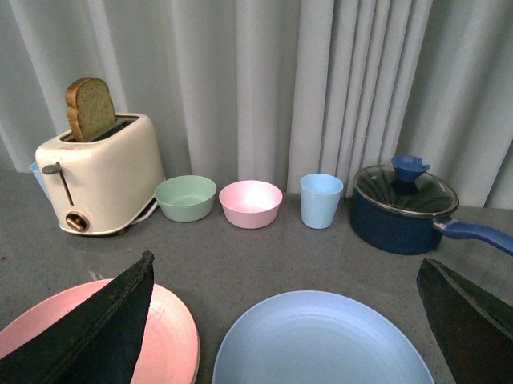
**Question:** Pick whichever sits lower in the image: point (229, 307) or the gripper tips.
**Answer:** point (229, 307)

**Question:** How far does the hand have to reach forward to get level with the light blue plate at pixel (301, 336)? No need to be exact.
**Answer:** 7 inches

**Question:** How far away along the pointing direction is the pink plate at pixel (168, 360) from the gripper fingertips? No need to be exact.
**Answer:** 5 inches

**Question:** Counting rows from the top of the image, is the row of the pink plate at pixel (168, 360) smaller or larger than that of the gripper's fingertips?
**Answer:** larger

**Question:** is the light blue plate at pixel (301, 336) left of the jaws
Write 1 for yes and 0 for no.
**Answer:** 0

